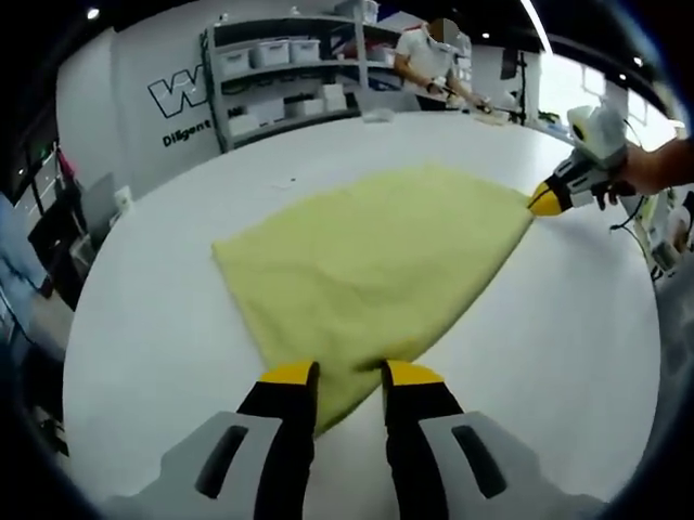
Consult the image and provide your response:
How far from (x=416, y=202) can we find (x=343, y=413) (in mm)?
230

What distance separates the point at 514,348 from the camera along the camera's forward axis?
0.381 feet

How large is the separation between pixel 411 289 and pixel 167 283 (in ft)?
0.819

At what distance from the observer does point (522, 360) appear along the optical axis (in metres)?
0.108

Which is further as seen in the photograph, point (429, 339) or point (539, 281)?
point (539, 281)

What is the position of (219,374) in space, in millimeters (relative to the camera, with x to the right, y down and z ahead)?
(-89, 77, 122)

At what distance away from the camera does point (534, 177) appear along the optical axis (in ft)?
1.112

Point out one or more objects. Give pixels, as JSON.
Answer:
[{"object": "person", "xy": [428, 64]}]

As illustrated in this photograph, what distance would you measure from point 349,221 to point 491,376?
189 mm

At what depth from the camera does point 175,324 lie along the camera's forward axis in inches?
6.06

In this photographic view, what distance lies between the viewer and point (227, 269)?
0.194 m

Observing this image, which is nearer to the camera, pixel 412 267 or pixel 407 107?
pixel 412 267

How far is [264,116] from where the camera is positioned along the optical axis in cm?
176.7

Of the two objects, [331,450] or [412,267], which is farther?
[412,267]

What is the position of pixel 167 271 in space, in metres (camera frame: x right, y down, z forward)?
(-0.220, 0.014, 0.211)

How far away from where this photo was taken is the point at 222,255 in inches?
8.33

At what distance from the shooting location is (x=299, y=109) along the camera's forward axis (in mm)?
1923

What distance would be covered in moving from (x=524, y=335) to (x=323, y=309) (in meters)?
0.143
